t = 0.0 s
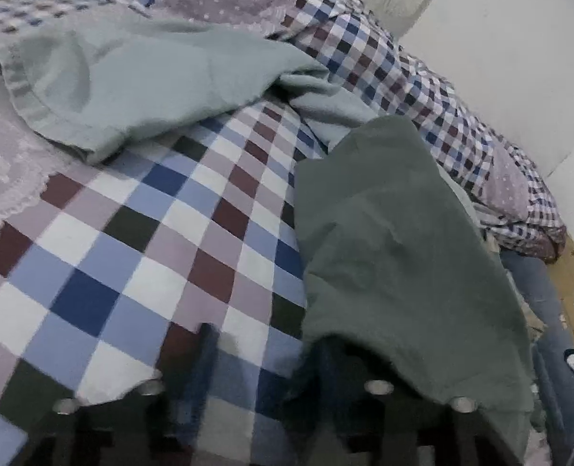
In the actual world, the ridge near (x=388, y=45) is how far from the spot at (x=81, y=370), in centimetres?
67.0 cm.

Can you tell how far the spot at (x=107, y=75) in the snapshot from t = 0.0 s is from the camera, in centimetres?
20.1 cm.

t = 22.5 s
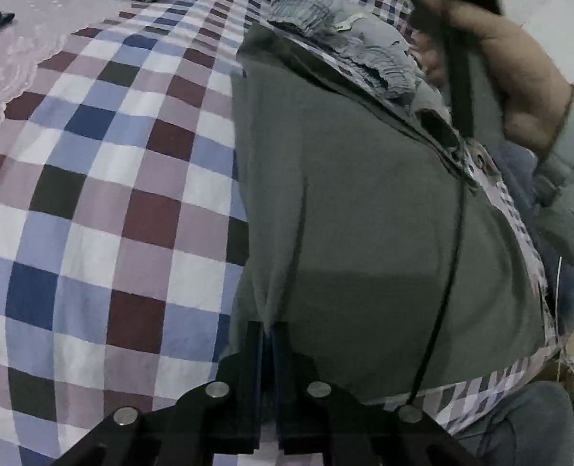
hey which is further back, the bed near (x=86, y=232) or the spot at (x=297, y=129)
The spot at (x=297, y=129).

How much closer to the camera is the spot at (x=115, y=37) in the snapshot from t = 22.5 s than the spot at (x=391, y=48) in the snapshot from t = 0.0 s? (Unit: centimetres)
34.7 cm.

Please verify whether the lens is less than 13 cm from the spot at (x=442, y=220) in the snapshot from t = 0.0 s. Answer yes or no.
No.

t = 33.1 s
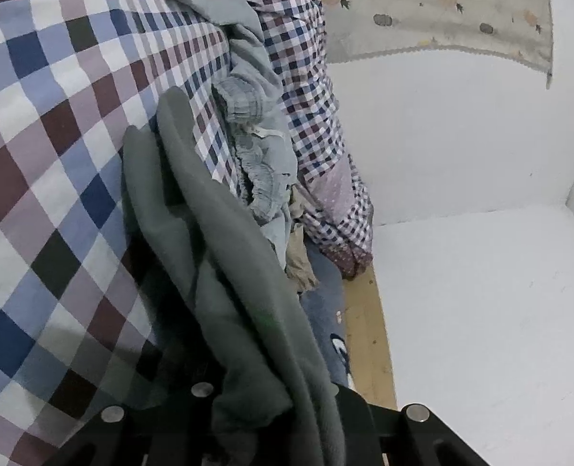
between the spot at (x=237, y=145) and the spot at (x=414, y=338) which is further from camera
The spot at (x=414, y=338).

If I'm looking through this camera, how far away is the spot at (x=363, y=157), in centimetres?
149.1 cm.

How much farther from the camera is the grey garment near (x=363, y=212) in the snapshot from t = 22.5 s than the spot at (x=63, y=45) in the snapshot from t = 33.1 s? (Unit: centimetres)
8.0 cm.

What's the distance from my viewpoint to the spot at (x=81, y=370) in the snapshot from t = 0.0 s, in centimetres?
7.4 cm.

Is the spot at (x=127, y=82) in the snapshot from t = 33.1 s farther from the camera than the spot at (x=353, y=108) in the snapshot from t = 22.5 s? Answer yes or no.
No.

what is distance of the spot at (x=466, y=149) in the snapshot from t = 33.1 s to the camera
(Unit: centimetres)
143.1 cm.

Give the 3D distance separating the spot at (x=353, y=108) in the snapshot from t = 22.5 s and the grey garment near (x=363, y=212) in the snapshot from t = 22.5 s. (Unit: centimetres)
10.3 cm.

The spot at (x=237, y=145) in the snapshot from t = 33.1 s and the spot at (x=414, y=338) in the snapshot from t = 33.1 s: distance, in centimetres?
125.6 cm.

